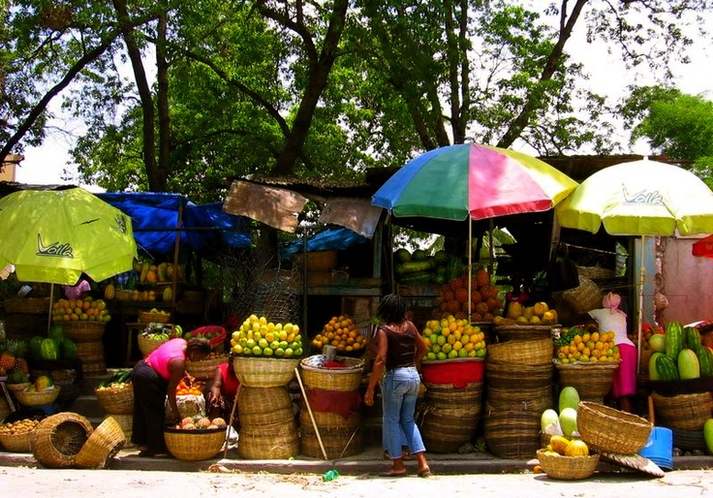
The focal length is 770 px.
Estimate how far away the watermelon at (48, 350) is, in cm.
978.1
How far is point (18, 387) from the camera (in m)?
9.250
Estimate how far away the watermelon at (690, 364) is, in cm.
822.7
